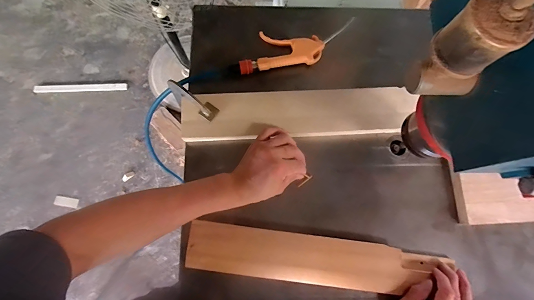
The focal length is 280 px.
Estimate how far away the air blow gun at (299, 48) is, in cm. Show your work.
Opposite edges: (241, 73), (354, 17)
Physical span ≈ 24.8 cm
Apparent span = √((354 − 241)² + (73 − 17)²) = 126 px
Depth = focal length × physical span / apparent span = 280 × 24.8 / 126 = 55.1 cm
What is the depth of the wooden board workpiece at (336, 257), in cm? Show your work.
Opposite edges: (188, 232), (454, 266)
Physical span ≈ 44.6 cm
Apparent span = √((454 − 188)² + (266 − 232)²) = 268 px
Depth = focal length × physical span / apparent span = 280 × 44.6 / 268 = 46.6 cm
